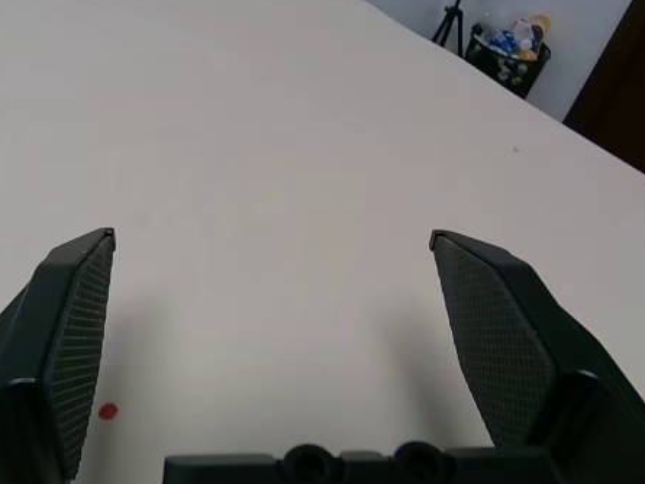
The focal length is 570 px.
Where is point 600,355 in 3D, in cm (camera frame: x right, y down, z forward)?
(4.3, 1.7, 9.3)

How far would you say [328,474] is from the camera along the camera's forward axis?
0.215 ft

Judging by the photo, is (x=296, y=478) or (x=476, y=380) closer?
(x=296, y=478)

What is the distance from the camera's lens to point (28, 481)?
82 millimetres

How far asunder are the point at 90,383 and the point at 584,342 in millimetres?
85

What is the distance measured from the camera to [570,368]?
9.1cm

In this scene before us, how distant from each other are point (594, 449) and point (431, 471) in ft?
0.117

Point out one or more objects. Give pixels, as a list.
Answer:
- dark bin (508, 63)

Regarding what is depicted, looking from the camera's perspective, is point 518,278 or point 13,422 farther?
point 518,278

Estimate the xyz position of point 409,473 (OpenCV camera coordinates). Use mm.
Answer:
(10, 26, 67)

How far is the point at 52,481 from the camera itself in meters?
0.086

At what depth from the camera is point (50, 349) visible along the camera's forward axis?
0.080 meters

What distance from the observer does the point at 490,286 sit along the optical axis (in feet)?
0.364

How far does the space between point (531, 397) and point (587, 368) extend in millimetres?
11

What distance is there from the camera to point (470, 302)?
0.394 feet

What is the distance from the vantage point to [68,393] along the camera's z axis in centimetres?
8.7
